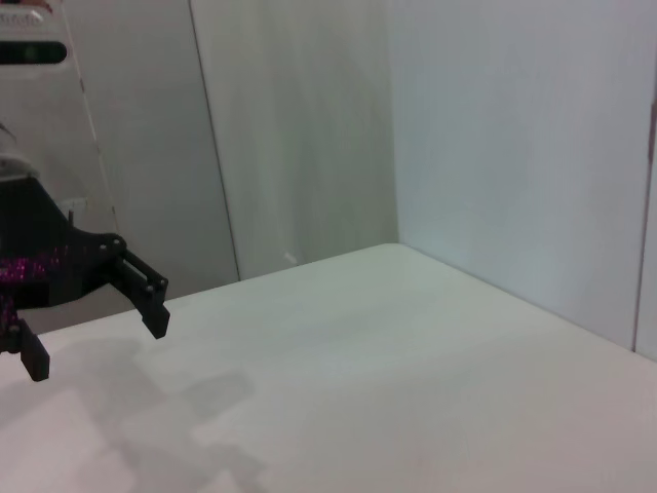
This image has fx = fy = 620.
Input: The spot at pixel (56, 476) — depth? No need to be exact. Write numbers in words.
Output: forty-six centimetres
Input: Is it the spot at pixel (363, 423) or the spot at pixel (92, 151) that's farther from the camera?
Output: the spot at pixel (92, 151)
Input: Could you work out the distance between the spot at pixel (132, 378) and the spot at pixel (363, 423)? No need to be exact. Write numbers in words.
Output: twenty-three centimetres
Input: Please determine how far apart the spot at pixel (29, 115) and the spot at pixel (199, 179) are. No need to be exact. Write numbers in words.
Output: forty-four centimetres
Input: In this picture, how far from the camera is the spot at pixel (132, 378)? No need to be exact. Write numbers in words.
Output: fifty-nine centimetres
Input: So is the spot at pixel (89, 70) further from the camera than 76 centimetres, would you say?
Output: yep
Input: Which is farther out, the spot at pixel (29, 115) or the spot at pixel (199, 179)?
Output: the spot at pixel (199, 179)
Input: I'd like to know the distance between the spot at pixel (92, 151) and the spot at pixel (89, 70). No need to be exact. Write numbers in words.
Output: twenty centimetres
